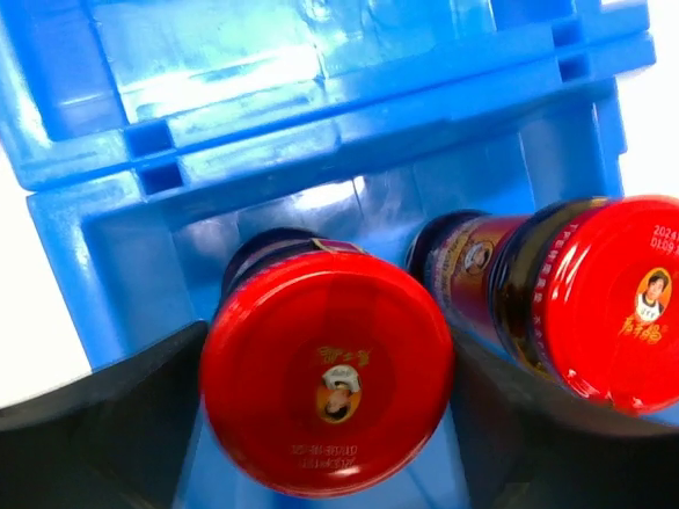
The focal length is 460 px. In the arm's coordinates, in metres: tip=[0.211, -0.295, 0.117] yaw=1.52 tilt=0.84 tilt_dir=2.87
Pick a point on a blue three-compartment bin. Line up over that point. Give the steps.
Blue three-compartment bin: at (172, 130)
Going straight down, the gripper lands at: (323, 333)
Gap right in the image: about -0.044 m
Gap up in the image: about 0.062 m
Image right, in the arm's axes = (cos(yaw), sin(yaw)) = (cos(1.52), sin(1.52)) = (0.051, 0.999)
Image up, in the arm's axes = (-sin(yaw), cos(yaw)) = (-0.999, 0.051)
Move = gap right * image right + gap up * image up = -0.044 * (0.051, 0.999) + 0.062 * (-0.999, 0.051) = (-0.064, -0.041) m
Goal = tip + move = (0.211, -0.295) + (-0.064, -0.041) = (0.147, -0.336) m
Length of the move = sqrt((-0.064)^2 + (-0.041)^2) = 0.076 m
Lined up before moving (within 0.02 m)? 0.076 >= 0.02, so no
